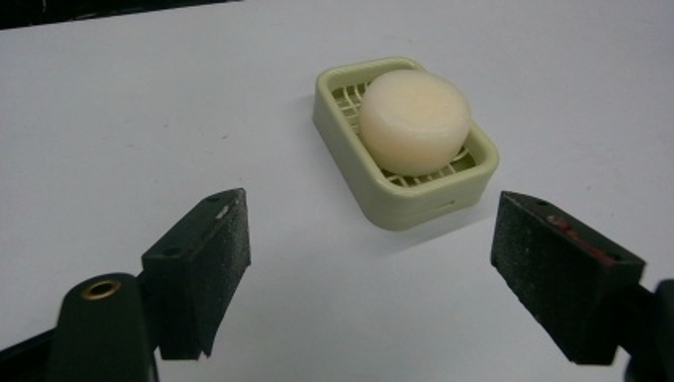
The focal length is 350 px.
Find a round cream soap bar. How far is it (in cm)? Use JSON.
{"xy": [414, 121], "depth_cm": 19.2}
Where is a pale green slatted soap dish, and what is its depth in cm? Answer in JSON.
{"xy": [355, 171], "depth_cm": 20.9}
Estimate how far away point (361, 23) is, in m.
0.348
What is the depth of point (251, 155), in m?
0.235
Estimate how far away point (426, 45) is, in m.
0.334
